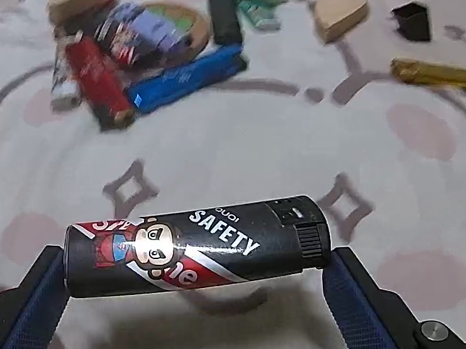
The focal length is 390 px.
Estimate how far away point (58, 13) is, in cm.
30.2
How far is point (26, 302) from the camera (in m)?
0.08
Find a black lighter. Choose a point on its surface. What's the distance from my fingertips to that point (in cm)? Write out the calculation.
Where the fingertips would meet: at (202, 257), depth ≈ 12.9 cm
Black lighter: at (196, 253), depth ≈ 10.8 cm
Ahead = object depth − fingertip depth = 10.8 − 12.9 = -2.1 cm
Right of the fingertips ≈ -0.2 cm
Down from the fingertips ≈ -0.7 cm
Distance = √(ahead² + right² + down²) = √((-2.1)² + (-0.2)² + (-0.7)²) = 2.2 cm
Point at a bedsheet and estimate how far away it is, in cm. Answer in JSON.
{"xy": [259, 146], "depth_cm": 19.6}
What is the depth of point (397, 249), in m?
0.15
